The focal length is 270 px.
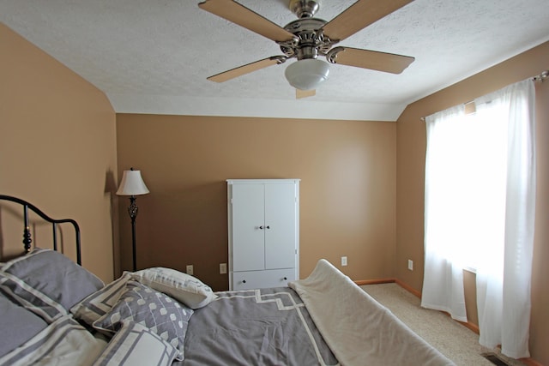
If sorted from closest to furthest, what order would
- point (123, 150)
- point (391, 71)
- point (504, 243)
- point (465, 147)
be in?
point (391, 71)
point (504, 243)
point (465, 147)
point (123, 150)

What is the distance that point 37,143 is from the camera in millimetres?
1847

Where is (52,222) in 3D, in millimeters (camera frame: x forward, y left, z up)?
(1901, 1583, -282)

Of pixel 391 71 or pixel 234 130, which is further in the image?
pixel 234 130

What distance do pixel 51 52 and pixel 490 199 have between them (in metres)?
3.71

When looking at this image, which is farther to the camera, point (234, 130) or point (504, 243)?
point (234, 130)

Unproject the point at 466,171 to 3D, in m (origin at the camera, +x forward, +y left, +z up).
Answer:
(2.58, -1.86, 0.12)

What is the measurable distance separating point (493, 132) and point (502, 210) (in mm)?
664

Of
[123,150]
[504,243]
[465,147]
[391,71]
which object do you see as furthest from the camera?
[123,150]

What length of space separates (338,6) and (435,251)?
2.67 meters

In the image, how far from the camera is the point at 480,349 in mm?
2301

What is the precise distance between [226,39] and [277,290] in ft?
6.11

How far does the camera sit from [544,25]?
1711 millimetres

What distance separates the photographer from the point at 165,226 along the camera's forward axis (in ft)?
10.8

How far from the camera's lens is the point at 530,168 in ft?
6.52

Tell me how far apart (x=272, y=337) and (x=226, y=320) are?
1.06 ft

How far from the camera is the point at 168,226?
10.8 feet

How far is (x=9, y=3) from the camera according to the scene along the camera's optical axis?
141 cm

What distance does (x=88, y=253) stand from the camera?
101 inches

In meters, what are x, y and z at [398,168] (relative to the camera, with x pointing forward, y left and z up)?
(3.73, -1.74, 0.20)

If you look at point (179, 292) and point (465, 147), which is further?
point (465, 147)

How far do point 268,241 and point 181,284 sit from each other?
1.44 metres

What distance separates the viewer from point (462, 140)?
8.56 feet
